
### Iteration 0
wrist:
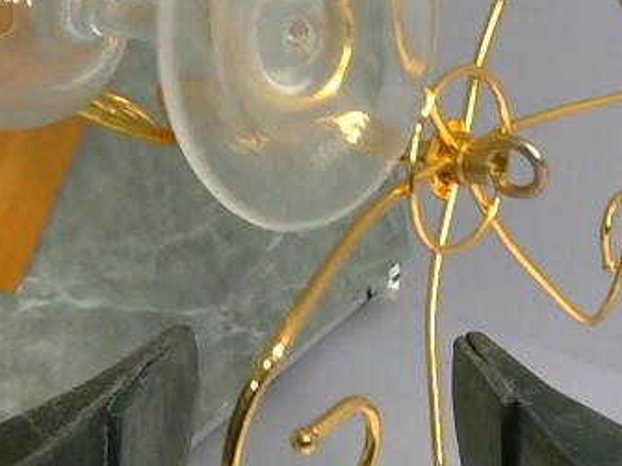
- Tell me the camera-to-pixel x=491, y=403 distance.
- 11.3 cm

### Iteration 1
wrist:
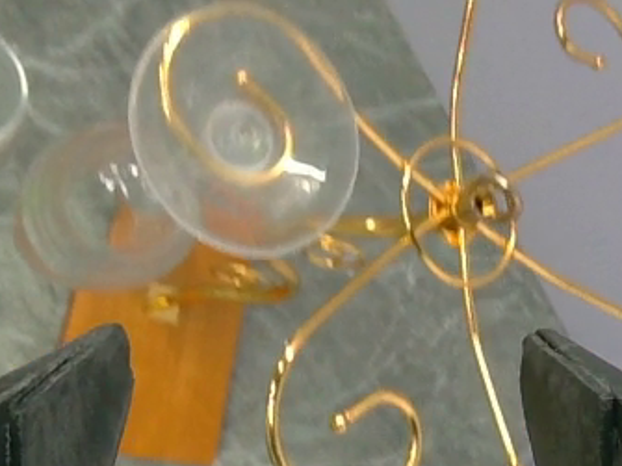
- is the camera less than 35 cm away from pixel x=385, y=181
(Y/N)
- N
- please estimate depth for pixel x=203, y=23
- 20.3 cm
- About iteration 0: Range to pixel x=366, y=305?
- 78.8 cm
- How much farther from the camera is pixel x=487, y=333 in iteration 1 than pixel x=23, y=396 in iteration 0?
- 21.3 cm
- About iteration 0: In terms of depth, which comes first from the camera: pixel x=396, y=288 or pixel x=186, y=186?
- Pixel x=186, y=186
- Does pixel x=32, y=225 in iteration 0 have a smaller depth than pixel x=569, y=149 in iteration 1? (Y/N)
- Y
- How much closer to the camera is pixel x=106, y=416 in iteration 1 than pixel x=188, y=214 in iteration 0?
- 42.2 cm
